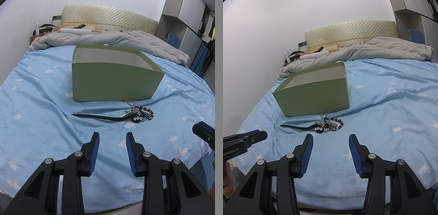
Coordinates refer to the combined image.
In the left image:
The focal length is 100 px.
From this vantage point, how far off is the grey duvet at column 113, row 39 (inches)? Approximately 25.5in.
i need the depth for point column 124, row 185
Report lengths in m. Approximately 0.139m.
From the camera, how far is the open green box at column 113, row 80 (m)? Approximately 0.231m.
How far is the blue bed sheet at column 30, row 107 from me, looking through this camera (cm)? Approximately 21.2cm.
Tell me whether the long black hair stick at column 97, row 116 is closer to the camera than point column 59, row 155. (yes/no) No.
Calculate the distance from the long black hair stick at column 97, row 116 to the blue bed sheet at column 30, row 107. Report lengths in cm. Approximately 18.1cm.
